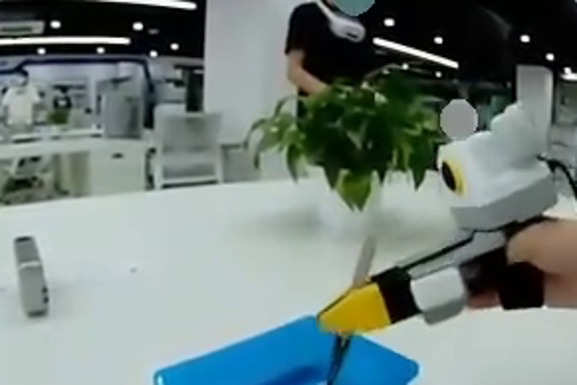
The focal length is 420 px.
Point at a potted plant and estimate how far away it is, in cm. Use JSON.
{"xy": [367, 129], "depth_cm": 70.7}
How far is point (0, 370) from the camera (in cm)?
33.3
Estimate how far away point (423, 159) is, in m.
0.75
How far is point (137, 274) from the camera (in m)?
0.59
